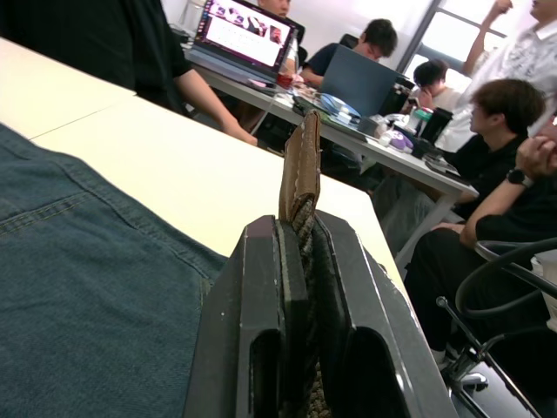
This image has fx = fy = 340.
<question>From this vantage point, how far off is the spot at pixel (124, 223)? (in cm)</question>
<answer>approximately 26.7 centimeters</answer>
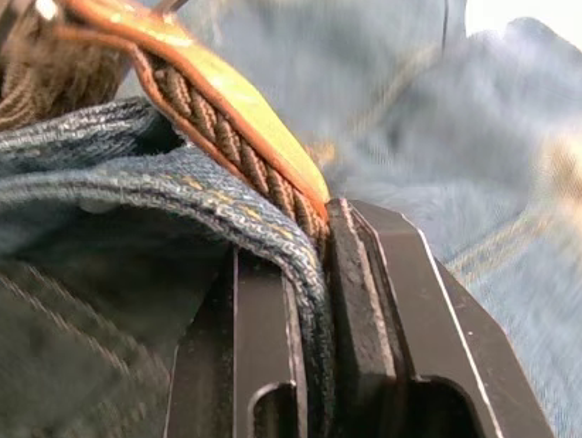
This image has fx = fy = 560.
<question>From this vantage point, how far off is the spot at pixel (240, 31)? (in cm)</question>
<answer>approximately 27.6 centimeters</answer>
